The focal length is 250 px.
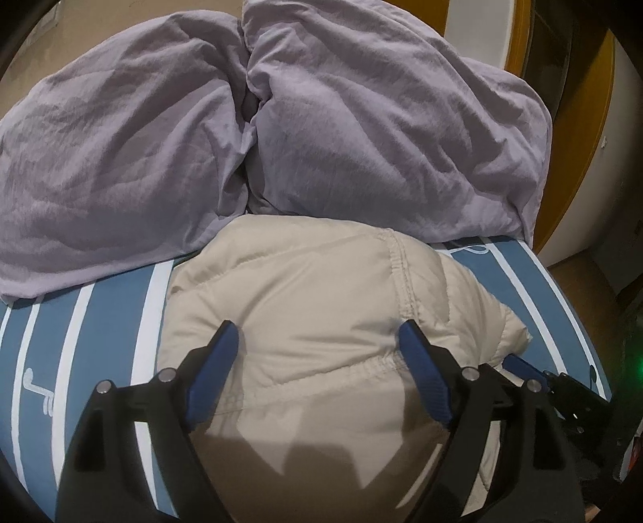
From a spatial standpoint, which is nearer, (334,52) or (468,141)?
(334,52)

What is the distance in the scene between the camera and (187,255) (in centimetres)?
28.6

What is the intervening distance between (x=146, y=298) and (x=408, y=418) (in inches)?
11.23

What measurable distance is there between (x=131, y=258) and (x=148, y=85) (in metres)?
0.212

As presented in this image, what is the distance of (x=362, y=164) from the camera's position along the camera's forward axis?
242 millimetres

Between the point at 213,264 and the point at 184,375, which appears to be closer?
the point at 184,375

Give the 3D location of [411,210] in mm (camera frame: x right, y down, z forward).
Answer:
(114, -66, 287)

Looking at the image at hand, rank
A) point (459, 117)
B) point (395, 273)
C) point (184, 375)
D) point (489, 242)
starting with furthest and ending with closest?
1. point (489, 242)
2. point (459, 117)
3. point (395, 273)
4. point (184, 375)

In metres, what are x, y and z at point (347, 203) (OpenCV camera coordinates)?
(0.031, -0.067, 0.274)

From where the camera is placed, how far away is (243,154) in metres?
0.243

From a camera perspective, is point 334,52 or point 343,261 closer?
point 343,261

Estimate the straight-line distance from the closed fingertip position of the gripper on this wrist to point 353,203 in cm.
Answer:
18.0

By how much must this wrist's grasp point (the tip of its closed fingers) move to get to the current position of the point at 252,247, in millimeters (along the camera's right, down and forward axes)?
(-38, -44, 6)

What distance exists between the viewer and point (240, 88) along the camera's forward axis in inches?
9.50

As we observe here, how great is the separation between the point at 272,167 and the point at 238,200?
0.209ft

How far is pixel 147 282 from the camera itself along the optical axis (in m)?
0.251

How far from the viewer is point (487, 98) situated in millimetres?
240

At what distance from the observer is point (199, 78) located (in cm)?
20.0

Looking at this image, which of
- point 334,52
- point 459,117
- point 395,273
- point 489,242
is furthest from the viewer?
point 489,242

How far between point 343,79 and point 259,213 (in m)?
0.193

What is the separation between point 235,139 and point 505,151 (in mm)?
385

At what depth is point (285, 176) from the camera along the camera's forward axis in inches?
10.23

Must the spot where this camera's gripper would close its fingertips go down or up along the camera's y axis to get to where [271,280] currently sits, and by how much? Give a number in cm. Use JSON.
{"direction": "up", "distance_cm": 2.6}

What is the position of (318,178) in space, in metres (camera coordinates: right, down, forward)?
(-0.002, -0.090, 0.254)

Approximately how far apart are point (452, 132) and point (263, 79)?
0.225 m

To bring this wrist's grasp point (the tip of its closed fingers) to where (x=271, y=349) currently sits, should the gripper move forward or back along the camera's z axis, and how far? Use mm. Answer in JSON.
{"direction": "back", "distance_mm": 19}

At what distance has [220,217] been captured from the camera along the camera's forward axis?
28.8 centimetres
